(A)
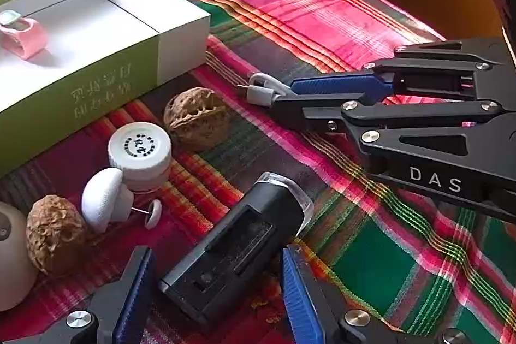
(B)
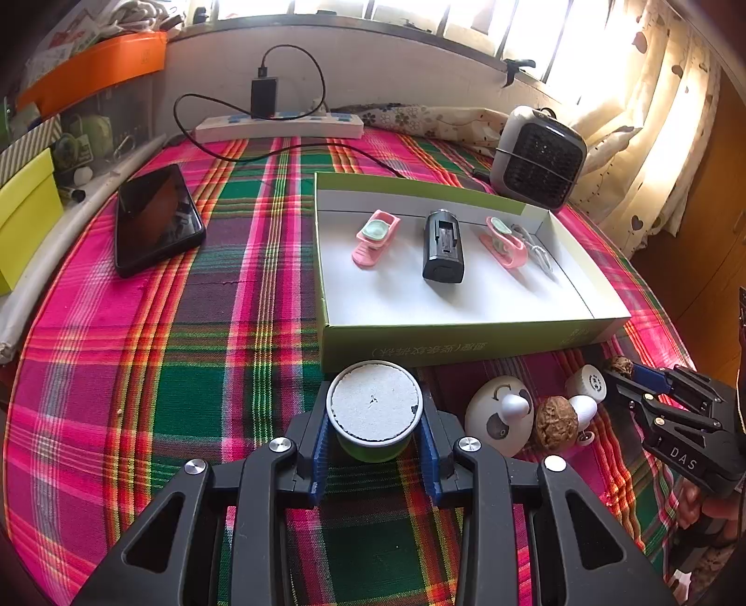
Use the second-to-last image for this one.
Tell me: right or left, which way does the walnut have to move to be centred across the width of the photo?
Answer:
Right
